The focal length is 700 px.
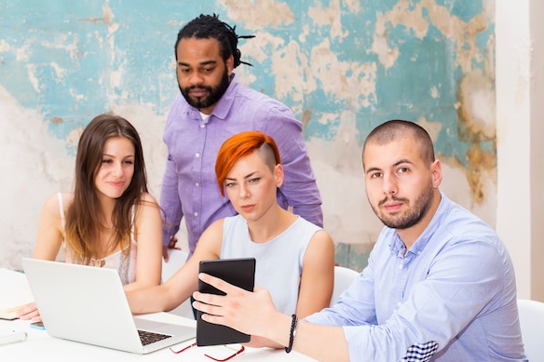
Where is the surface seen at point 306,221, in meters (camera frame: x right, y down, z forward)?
(0.12, 0.14, 2.40)

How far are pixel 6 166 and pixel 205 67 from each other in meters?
1.56

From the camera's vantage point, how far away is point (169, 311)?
229 centimetres

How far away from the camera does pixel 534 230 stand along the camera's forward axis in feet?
14.3

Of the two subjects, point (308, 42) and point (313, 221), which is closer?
point (313, 221)

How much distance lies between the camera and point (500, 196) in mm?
4622

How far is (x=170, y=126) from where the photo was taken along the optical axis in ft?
10.0

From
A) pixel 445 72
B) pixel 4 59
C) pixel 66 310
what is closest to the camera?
pixel 66 310

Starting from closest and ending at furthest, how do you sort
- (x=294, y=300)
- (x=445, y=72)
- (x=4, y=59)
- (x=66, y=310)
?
(x=66, y=310), (x=294, y=300), (x=4, y=59), (x=445, y=72)

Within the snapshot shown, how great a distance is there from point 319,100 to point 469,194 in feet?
4.15

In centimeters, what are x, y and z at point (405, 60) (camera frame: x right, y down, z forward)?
(87, -79, 455)

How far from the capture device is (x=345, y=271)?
237 centimetres

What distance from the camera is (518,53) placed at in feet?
14.5

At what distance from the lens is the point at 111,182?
2611 millimetres

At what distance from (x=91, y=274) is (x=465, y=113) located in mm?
3527

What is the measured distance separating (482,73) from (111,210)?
2938mm

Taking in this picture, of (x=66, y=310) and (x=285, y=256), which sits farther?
(x=285, y=256)

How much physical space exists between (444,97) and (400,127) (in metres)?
3.06

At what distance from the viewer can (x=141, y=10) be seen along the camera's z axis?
3.95 meters

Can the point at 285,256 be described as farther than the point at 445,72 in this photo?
No

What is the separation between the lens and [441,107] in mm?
4680

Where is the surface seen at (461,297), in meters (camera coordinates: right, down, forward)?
(0.42, 0.26, 1.56)

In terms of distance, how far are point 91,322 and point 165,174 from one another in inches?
56.9
